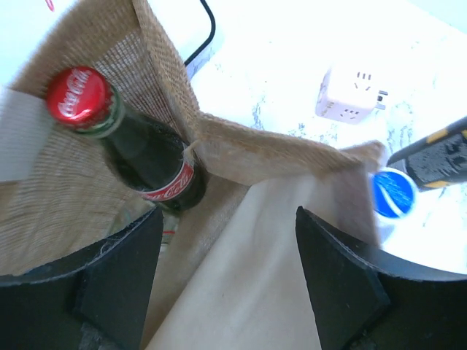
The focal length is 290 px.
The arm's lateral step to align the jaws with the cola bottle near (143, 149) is 5.1cm left.
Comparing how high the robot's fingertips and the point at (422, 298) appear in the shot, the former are higher.
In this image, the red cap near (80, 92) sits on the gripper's left.
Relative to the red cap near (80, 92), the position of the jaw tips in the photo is lower.
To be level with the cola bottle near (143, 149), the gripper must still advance 4.2cm.
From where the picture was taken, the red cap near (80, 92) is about 11.5cm away.
